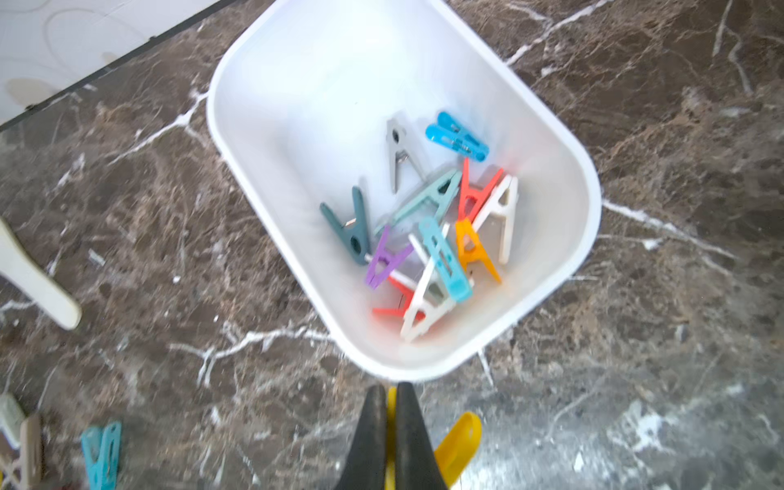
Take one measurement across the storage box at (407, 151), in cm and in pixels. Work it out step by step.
Actual size ≈ 16.3 cm
Endpoints: (282, 256), (508, 68)
Apparent size = √((508 − 282)² + (256 − 68)²) = 294 px
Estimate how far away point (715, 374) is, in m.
0.174
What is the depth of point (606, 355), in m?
0.186
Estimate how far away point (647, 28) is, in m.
0.203
